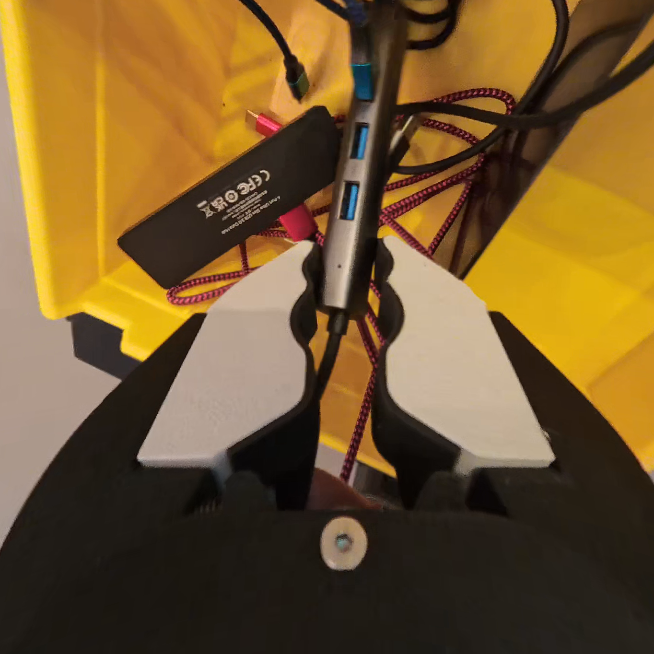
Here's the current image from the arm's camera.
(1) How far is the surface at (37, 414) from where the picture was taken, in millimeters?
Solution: roughly 473 millimeters
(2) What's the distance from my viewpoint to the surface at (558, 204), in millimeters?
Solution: roughly 174 millimeters
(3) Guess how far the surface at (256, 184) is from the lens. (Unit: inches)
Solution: roughly 6.6 inches
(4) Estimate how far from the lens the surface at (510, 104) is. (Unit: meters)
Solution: roughly 0.148 meters
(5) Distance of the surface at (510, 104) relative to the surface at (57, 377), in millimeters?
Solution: roughly 461 millimeters
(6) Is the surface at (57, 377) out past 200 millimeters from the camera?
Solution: yes
